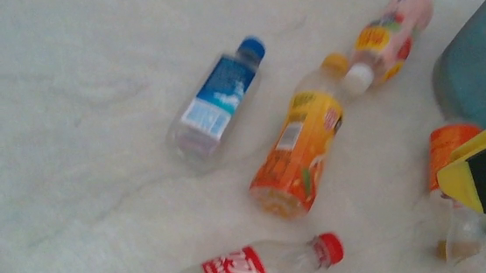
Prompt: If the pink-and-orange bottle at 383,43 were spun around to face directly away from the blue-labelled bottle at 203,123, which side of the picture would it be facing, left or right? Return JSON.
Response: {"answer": "right"}

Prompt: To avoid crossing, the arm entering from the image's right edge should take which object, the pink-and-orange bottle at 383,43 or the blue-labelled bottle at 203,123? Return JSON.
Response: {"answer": "the pink-and-orange bottle"}

